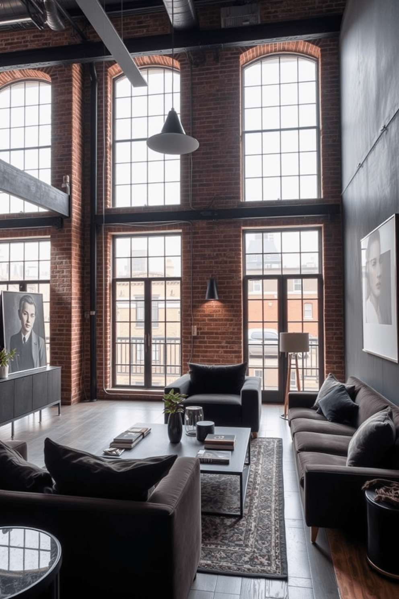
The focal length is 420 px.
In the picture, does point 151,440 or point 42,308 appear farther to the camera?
point 42,308

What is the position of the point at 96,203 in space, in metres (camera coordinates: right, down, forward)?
(-1.85, -1.73, 7.62)

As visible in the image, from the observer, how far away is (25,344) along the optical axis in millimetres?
6305

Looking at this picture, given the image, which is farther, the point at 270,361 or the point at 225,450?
the point at 270,361

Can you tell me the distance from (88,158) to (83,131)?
0.53m

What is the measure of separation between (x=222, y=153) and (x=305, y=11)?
2594 mm

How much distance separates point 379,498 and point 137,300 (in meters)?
5.85

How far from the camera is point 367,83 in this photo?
15.3ft

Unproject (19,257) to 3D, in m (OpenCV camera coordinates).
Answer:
(-3.34, -0.79, 7.88)

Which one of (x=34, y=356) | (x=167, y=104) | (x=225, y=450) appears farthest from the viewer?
(x=167, y=104)

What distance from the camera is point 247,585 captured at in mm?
2424

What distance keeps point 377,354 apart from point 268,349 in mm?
3120

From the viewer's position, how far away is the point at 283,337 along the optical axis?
598 centimetres

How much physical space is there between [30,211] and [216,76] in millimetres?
4099

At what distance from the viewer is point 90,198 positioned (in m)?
7.64

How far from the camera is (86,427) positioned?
5.71 meters

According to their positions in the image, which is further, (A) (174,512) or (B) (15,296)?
(B) (15,296)

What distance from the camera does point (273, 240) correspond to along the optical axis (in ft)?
23.9

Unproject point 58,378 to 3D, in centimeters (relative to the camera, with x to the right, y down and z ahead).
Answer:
(-221, 124, 664)

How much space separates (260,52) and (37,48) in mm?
3671

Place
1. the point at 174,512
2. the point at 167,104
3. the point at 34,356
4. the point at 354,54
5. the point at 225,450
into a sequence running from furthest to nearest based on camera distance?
the point at 167,104 > the point at 34,356 > the point at 354,54 > the point at 225,450 > the point at 174,512

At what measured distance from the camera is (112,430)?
5.52m

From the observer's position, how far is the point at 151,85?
779 centimetres
